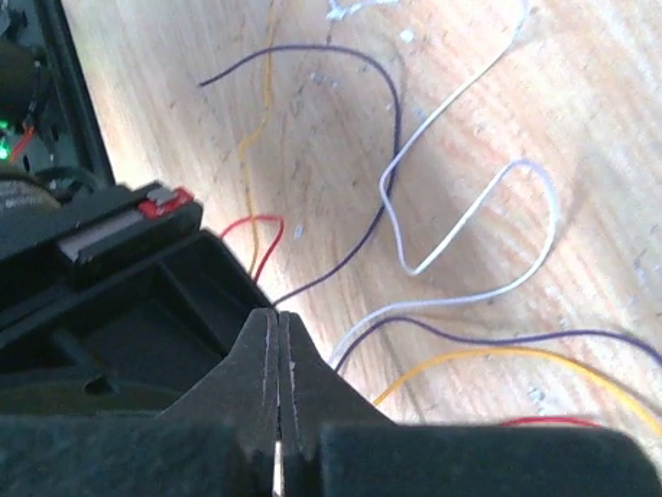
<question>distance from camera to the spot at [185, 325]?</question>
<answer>Close to 6.9 inches.</answer>
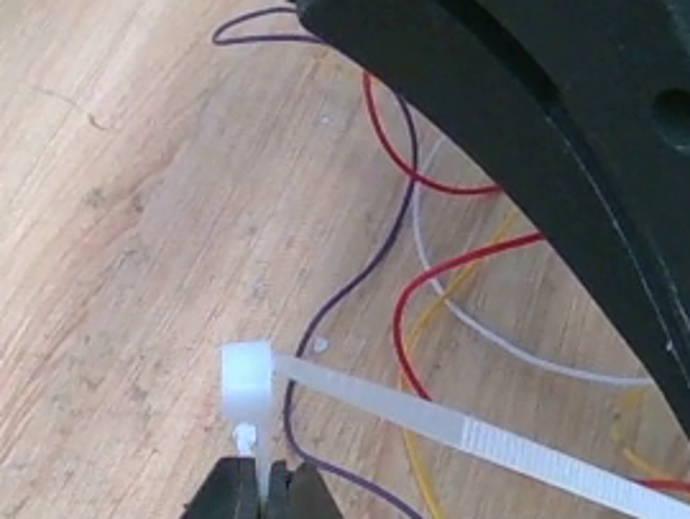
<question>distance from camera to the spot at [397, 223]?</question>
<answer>Close to 12.4 inches.</answer>
